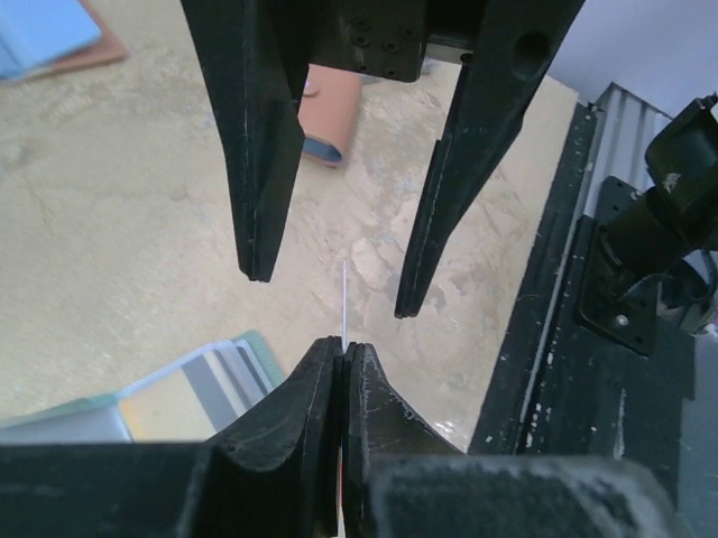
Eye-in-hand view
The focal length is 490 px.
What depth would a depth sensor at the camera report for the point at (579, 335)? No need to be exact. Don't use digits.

three hundred eighty-two millimetres

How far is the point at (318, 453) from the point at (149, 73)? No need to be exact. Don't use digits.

four hundred sixteen millimetres

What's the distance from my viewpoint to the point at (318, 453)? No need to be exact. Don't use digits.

seventy-two millimetres

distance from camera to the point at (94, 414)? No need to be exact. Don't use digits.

two hundred forty-two millimetres

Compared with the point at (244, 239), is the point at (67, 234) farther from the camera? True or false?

true

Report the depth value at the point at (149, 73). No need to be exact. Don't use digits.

four hundred two millimetres

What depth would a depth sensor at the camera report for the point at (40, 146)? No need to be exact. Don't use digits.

three hundred thirty-six millimetres

